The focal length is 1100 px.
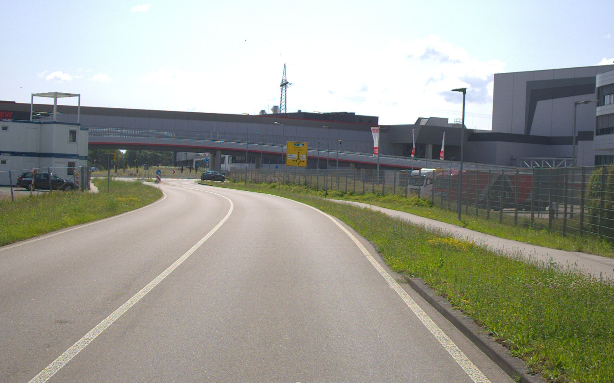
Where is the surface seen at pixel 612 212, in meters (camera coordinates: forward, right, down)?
(25.48, 7.16, 0.57)

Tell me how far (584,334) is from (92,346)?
13.7ft

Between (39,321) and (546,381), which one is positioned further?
(39,321)

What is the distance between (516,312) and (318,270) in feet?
22.0

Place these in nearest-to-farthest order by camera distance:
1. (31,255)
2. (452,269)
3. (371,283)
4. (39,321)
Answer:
(39,321)
(371,283)
(452,269)
(31,255)

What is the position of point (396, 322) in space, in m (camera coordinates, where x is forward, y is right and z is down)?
(11.42, 0.96, 1.40)

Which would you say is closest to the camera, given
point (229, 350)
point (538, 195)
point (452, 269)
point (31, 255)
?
point (229, 350)

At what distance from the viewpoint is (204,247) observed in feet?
71.1

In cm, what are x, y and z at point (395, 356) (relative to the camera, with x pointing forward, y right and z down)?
(926, 76, 142)

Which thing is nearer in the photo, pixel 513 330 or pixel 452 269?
pixel 513 330

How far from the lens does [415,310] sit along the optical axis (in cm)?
1243

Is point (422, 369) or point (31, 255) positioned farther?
point (31, 255)

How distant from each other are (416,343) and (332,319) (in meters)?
1.73

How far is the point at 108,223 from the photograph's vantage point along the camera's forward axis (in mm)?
29918

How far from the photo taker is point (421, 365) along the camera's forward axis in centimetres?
884

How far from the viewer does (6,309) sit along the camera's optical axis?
39.6ft

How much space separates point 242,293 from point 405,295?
6.79 ft

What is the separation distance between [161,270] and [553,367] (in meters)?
9.66

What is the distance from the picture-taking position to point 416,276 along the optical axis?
51.9 feet

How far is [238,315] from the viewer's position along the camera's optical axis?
11.7m

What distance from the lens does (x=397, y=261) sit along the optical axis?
18.9 m

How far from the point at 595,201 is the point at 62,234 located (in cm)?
1315

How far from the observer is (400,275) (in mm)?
16522
